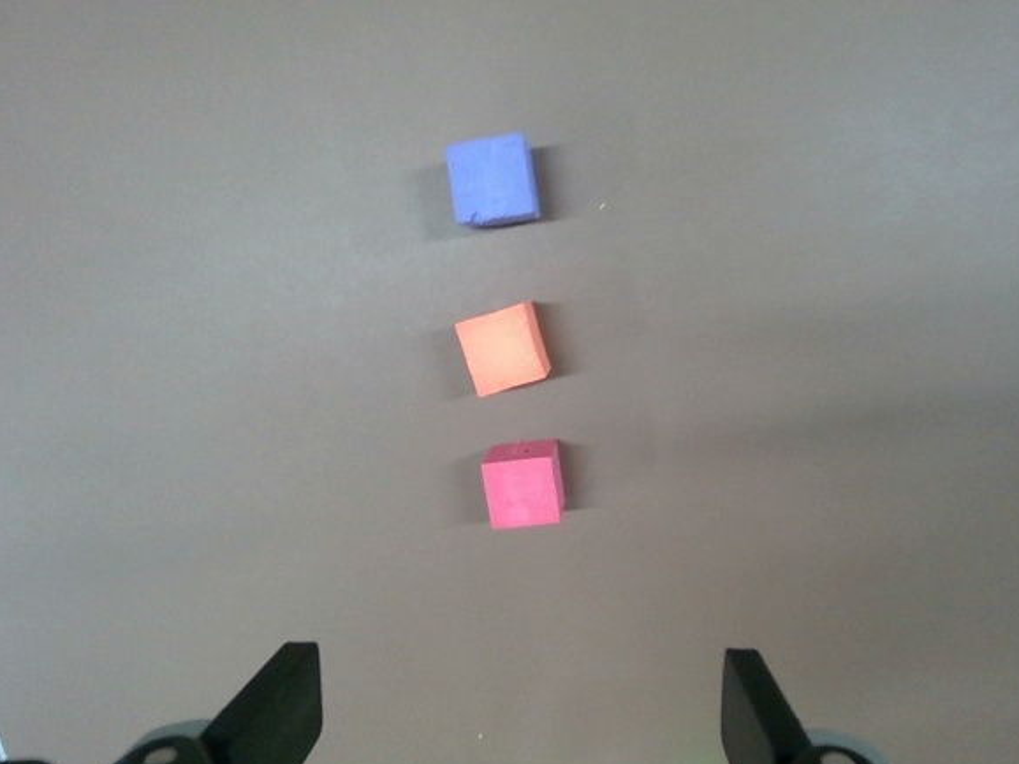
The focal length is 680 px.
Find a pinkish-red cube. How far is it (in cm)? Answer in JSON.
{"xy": [521, 479], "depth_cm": 57.2}
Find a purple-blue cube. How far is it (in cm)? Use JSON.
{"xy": [491, 168], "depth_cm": 51.7}
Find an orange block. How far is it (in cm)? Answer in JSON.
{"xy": [502, 344], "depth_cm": 54.5}
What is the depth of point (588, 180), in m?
0.570
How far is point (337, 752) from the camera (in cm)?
71.0
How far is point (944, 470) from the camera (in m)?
0.610
